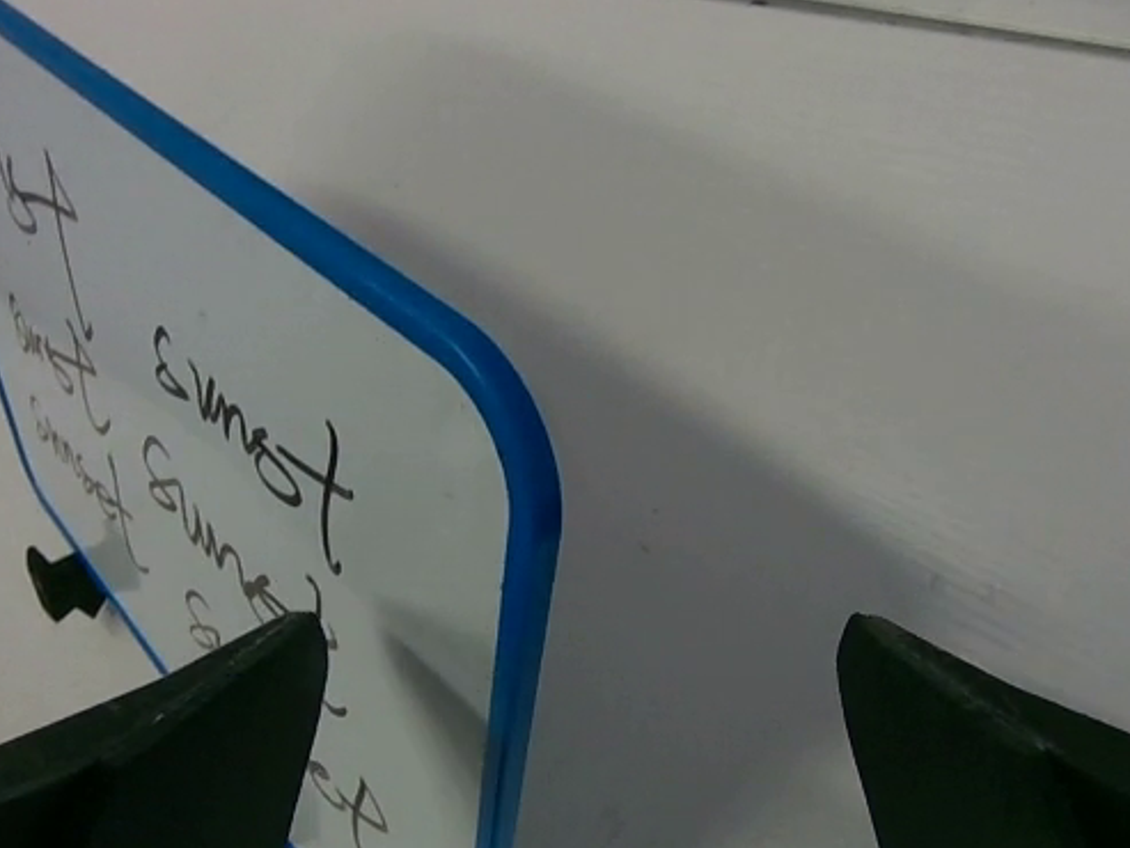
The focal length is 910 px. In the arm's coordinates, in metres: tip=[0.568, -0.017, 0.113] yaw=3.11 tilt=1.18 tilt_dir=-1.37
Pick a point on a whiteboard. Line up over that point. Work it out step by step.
Whiteboard: at (200, 418)
Going straight down, the gripper lands at: (564, 619)
Offset right in the picture ≈ -0.080 m
Offset up in the picture ≈ 0.045 m
Picture right, in the arm's axes = (cos(yaw), sin(yaw)) = (cos(3.11), sin(3.11)) = (-1.000, 0.032)
Picture up, in the arm's axes = (-sin(yaw), cos(yaw)) = (-0.032, -1.000)
Move = offset right · picture right + offset up · picture up = -0.080 · (-1.000, 0.032) + 0.045 · (-0.032, -1.000) = (0.079, -0.048) m
Target = tip + move = (0.568, -0.017) + (0.079, -0.048) = (0.647, -0.065) m
Length of the move = √(0.079² + (-0.048)²) = 0.092 m
Lined up before the move (within 0.02 m)? 0.092 ≥ 0.02, so no
